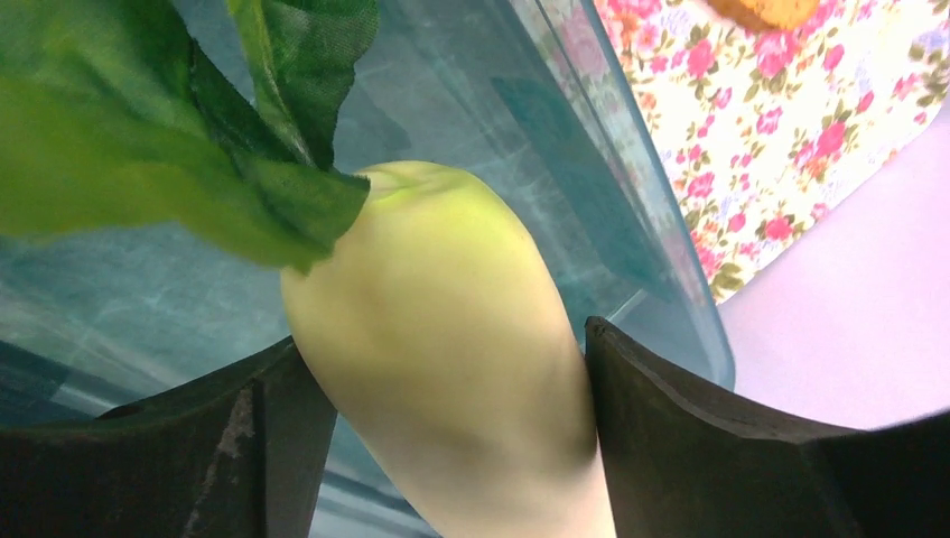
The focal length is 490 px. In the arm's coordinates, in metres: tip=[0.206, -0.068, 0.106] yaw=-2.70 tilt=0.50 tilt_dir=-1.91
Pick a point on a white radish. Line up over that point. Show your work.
White radish: at (426, 247)
Going straight down, the gripper lands at: (465, 327)
Error right in the image ≈ -0.016 m
Error up in the image ≈ 0.045 m
Image right, in the arm's axes = (cos(yaw), sin(yaw)) = (cos(-2.70), sin(-2.70)) = (-0.904, -0.427)
Image up, in the arm's axes = (-sin(yaw), cos(yaw)) = (0.427, -0.904)
Move = error right × image right + error up × image up = -0.016 × (-0.904, -0.427) + 0.045 × (0.427, -0.904) = (0.034, -0.034) m
Target = tip + move = (0.206, -0.068) + (0.034, -0.034) = (0.240, -0.102) m
Distance to move = √(0.034² + (-0.034)²) = 0.048 m
Lined up before moving (within 0.02 m)? 0.048 ≥ 0.02, so no
